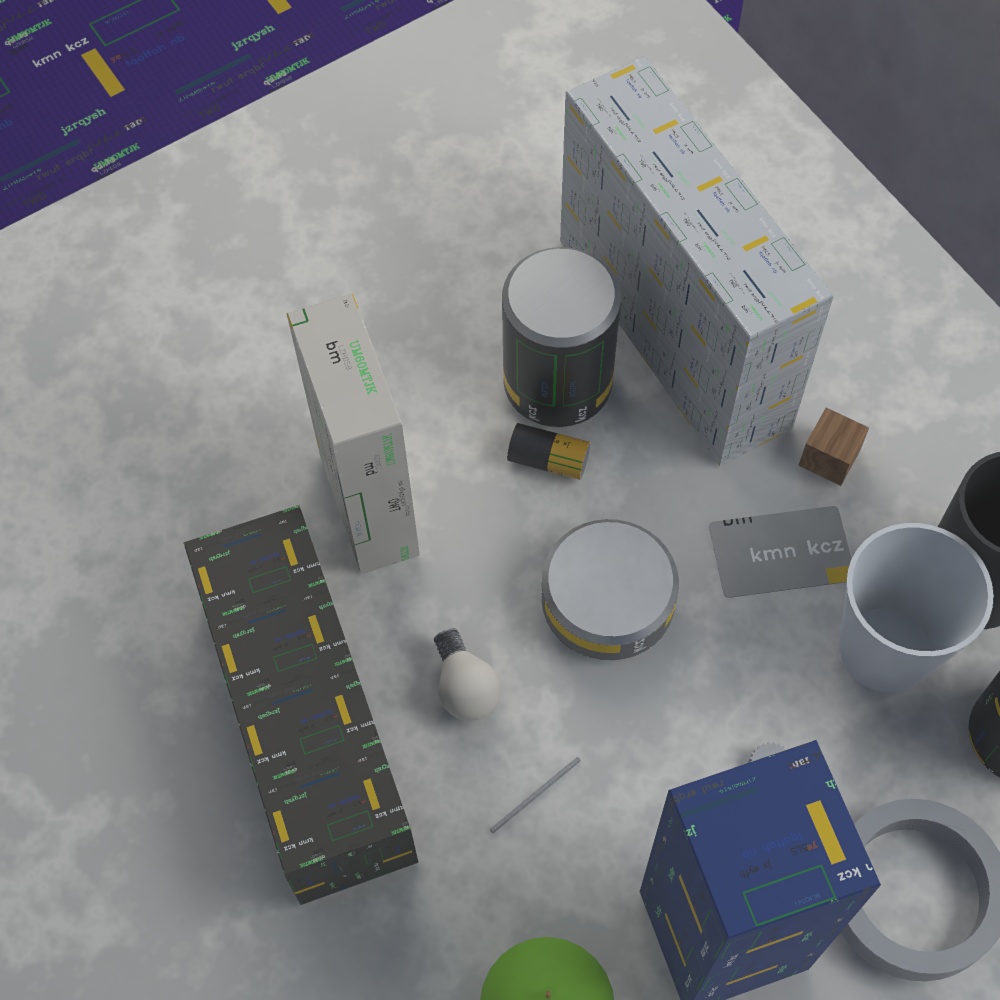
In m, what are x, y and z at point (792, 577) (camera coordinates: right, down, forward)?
(0.187, 0.050, 1.038)

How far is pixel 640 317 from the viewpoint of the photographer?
1.08m

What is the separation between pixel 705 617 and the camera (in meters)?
1.03

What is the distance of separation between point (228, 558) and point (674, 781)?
0.984 ft

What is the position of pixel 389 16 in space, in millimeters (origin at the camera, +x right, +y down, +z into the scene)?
(-163, -715, 2399)

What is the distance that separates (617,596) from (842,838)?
0.912 feet

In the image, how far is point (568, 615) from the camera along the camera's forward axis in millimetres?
992

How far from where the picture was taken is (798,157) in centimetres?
118.8

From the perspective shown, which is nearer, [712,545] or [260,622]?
[260,622]

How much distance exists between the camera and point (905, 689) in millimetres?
999

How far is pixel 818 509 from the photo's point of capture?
1.06 metres

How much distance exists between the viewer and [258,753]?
0.92m

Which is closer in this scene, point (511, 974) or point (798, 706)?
point (511, 974)

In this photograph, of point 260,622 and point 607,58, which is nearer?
point 260,622

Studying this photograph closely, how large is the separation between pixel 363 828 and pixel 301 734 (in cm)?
6.6

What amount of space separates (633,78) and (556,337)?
17.4 cm

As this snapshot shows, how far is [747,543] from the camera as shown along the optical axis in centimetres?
104.9
